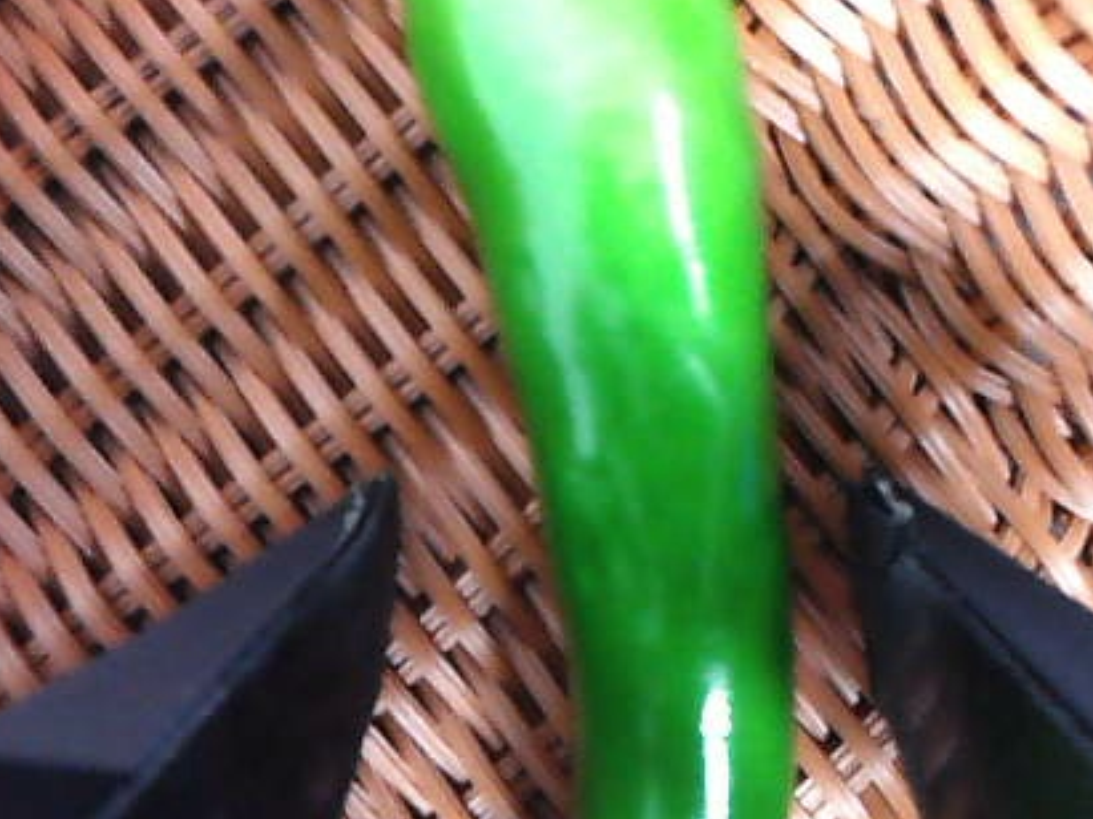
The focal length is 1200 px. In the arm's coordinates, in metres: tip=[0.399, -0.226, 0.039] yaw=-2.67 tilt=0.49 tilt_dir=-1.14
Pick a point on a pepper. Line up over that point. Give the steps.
Pepper: at (607, 347)
Where the gripper would land: (636, 560)
Offset right in the picture ~ -0.003 m
Offset up in the picture ~ 0.021 m
Picture right, in the arm's axes = (cos(yaw), sin(yaw)) = (cos(-2.67), sin(-2.67)) = (-0.891, -0.454)
Picture up, in the arm's axes = (-sin(yaw), cos(yaw)) = (0.454, -0.891)
Move = offset right * picture right + offset up * picture up = -0.003 * (-0.891, -0.454) + 0.021 * (0.454, -0.891) = (0.012, -0.017) m
Target = tip + move = (0.399, -0.226) + (0.012, -0.017) = (0.411, -0.243) m
Length of the move = sqrt(0.012**2 + (-0.017)**2) = 0.021 m
Lined up before moving (within 0.02 m)? 0.021 >= 0.02, so no
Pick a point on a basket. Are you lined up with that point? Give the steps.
Basket: at (155, 160)
Where the gripper would land: (636, 560)
Offset right in the picture ~ -0.056 m
Offset up in the picture ~ 0.045 m
Picture right, in the arm's axes = (cos(yaw), sin(yaw)) = (cos(-2.67), sin(-2.67)) = (-0.891, -0.454)
Picture up, in the arm's axes = (-sin(yaw), cos(yaw)) = (0.454, -0.891)
Move = offset right * picture right + offset up * picture up = -0.056 * (-0.891, -0.454) + 0.045 * (0.454, -0.891) = (0.070, -0.015) m
Target = tip + move = (0.399, -0.226) + (0.070, -0.015) = (0.469, -0.241) m
Length of the move = sqrt(0.070**2 + (-0.015)**2) = 0.072 m
Lined up (within 0.02 m)? 0.072 >= 0.02, so no
